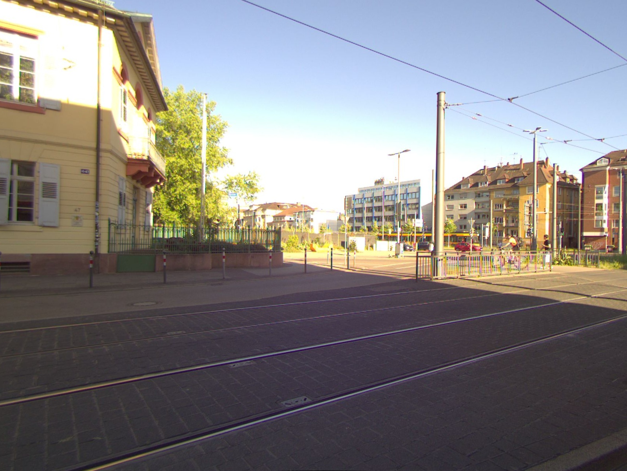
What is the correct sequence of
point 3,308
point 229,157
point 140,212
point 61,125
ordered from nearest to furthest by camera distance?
1. point 3,308
2. point 61,125
3. point 140,212
4. point 229,157

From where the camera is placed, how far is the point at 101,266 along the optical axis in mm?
14138

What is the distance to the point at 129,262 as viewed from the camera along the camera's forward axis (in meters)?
14.7

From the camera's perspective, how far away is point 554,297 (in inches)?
361

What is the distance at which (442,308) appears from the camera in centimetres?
745

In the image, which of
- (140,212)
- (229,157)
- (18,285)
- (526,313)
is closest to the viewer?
(526,313)

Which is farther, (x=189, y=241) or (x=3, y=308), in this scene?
(x=189, y=241)

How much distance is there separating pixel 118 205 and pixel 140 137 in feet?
9.67

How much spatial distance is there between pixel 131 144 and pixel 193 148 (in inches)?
1406

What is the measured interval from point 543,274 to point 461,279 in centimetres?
474

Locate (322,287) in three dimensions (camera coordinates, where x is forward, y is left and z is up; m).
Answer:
(10.14, -0.24, -1.31)

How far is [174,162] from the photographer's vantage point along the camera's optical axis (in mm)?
51873

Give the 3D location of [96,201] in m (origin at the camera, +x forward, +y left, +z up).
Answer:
(14.05, 7.71, 1.15)

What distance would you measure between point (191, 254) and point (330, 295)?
8588 millimetres

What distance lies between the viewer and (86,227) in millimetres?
13930

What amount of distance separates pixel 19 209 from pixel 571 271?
76.5 feet

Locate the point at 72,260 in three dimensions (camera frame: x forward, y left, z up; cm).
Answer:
(1367, 835, -85)

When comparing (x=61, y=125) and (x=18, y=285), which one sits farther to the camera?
(x=61, y=125)

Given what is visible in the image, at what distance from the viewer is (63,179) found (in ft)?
44.5

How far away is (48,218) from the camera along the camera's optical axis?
13311mm

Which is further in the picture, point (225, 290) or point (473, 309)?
point (225, 290)

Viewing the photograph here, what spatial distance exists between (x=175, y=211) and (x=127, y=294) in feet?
159

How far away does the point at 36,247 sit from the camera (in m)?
13.2
